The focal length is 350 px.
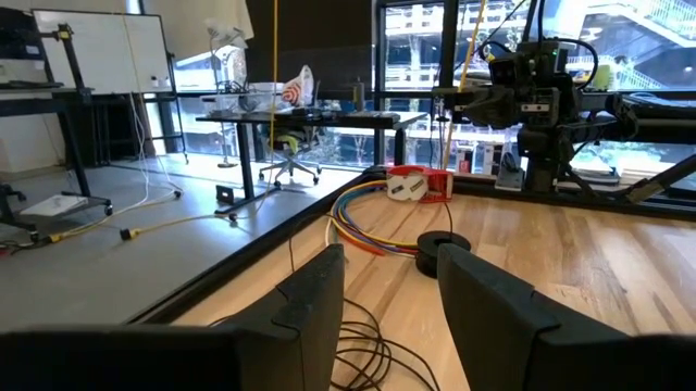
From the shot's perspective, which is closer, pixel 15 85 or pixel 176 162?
pixel 15 85

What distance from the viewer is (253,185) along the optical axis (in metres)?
3.283

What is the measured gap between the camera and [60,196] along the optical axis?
9.390ft

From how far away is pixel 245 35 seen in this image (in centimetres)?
367.8

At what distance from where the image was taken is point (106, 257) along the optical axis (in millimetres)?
2167

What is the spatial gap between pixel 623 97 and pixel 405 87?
2.762 meters

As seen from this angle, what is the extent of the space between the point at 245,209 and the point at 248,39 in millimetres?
1886

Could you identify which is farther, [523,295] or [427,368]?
[427,368]

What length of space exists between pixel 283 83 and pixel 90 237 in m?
2.194

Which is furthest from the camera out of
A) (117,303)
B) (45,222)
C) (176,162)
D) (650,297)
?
(176,162)

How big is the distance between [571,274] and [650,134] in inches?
29.66

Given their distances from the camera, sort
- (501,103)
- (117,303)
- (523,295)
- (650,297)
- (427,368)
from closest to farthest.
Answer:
1. (523,295)
2. (427,368)
3. (650,297)
4. (501,103)
5. (117,303)

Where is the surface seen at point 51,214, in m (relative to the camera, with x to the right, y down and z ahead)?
(-2.179, 0.112, 2.530)

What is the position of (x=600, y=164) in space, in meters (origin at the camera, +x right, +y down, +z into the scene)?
(0.515, -0.072, 0.720)

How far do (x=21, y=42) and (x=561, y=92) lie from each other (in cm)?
319.5

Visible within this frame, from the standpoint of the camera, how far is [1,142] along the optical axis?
134.68 inches

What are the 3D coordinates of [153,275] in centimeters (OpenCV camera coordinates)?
(-111.8, 43.2, 198.0)

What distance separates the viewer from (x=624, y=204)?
631 mm

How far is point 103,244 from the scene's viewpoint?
2349mm

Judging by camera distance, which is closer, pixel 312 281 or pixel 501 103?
pixel 312 281

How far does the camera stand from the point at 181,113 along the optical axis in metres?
4.396

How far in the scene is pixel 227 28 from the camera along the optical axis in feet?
12.038

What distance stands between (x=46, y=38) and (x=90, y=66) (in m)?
1.054
